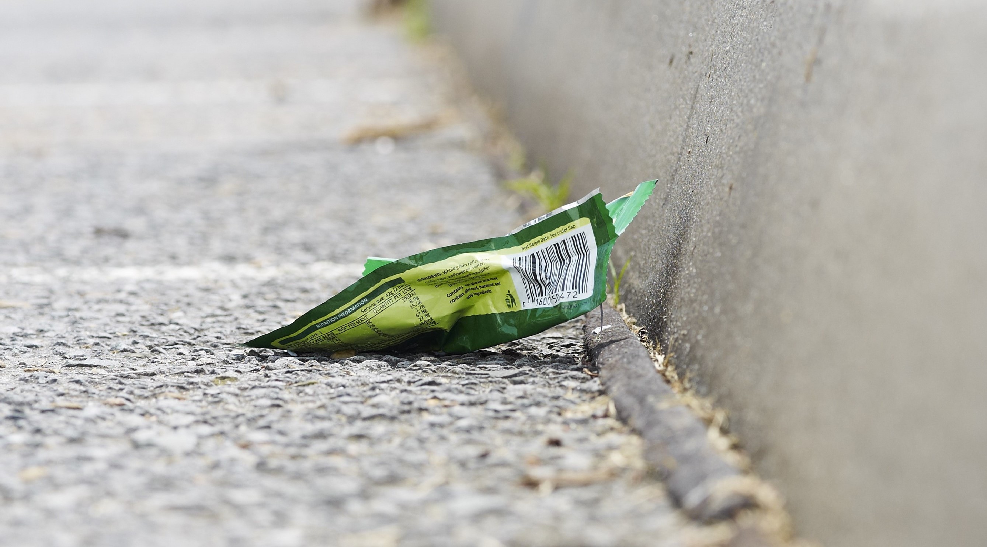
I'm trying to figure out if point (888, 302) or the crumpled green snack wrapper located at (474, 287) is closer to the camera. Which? Of point (888, 302) and the crumpled green snack wrapper located at (474, 287), the lower depth value goes to point (888, 302).
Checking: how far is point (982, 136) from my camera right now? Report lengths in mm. The z-distance from the camera to point (982, 136) is 370mm.
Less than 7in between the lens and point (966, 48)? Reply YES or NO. NO
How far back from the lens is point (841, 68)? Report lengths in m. From the lens, point (841, 68) is about 0.427m away.
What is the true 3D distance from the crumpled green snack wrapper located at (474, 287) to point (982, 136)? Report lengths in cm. The estimated distance from point (982, 136) to the crumpled green snack wrapper located at (474, 287) is 21.0cm.
